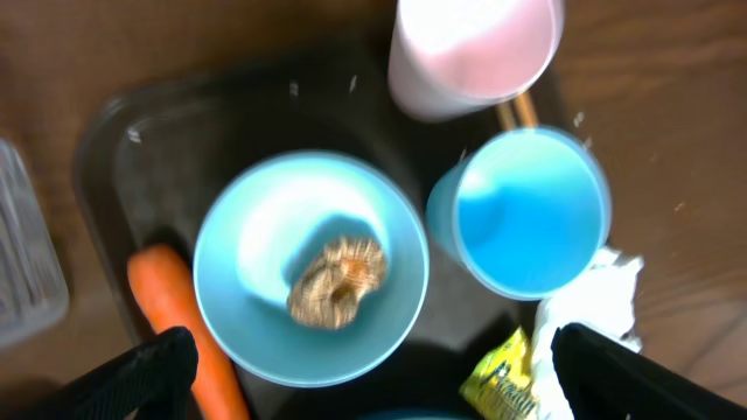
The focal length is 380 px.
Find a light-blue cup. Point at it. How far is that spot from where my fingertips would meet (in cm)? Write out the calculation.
Where the fingertips would meet: at (372, 345), depth ≈ 9.5 cm
Light-blue cup: at (519, 209), depth ≈ 22.8 cm
Forward = object depth - fingertip depth = 22.8 - 9.5 = 13.3 cm
Right of the fingertips ≈ 8.7 cm
Down from the fingertips ≈ -3.5 cm
Distance = √(forward² + right² + down²) = √(13.3² + 8.7² + (-3.5)²) = 16.3 cm
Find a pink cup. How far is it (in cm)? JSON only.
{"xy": [473, 46], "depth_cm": 18.3}
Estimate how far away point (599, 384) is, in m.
0.076
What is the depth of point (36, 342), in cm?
22.1
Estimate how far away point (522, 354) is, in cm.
25.1
